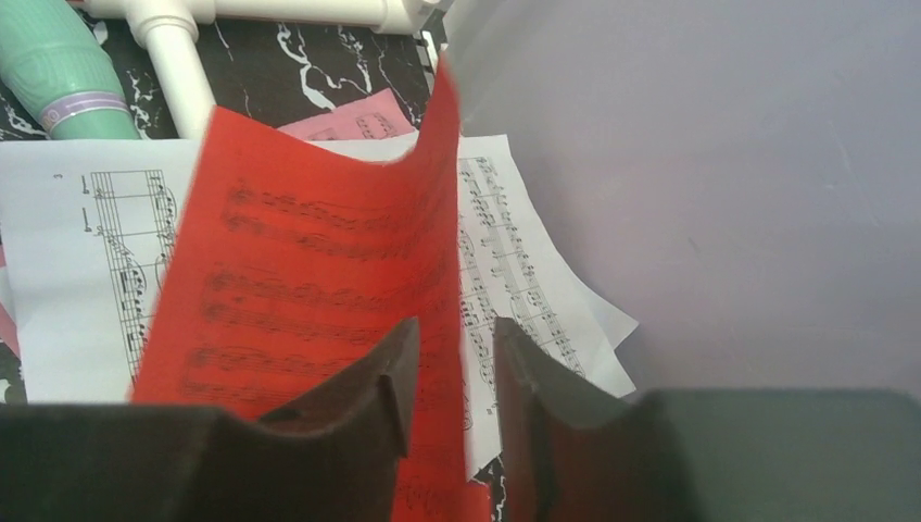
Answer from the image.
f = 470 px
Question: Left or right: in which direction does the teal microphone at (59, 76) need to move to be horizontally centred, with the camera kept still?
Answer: Right

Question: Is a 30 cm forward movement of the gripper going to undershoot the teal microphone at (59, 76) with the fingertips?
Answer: No

